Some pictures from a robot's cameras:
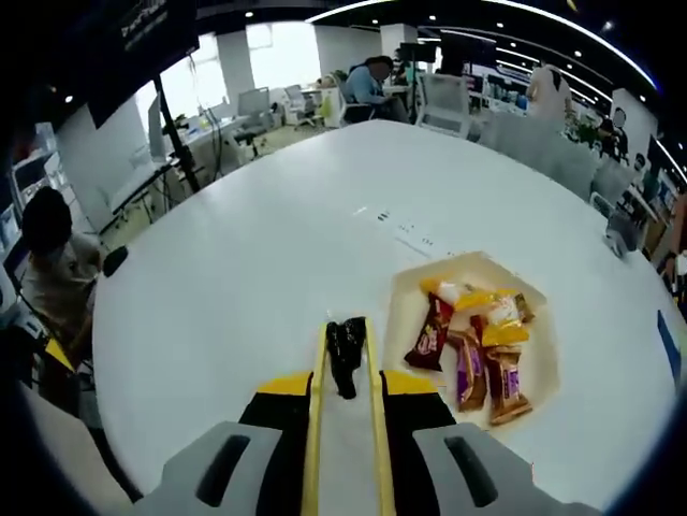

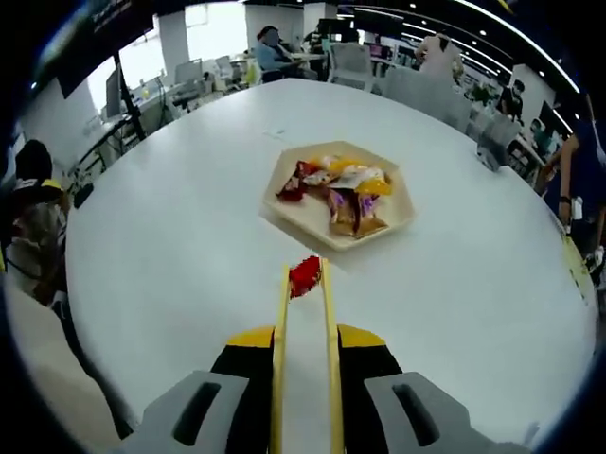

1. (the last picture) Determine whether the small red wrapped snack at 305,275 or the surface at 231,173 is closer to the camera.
The small red wrapped snack at 305,275.
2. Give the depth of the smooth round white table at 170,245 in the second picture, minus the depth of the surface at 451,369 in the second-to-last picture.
4.7 cm.
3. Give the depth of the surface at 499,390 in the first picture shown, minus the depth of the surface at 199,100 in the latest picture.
-297.8 cm.
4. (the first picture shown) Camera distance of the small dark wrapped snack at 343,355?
Approx. 12.9 cm.
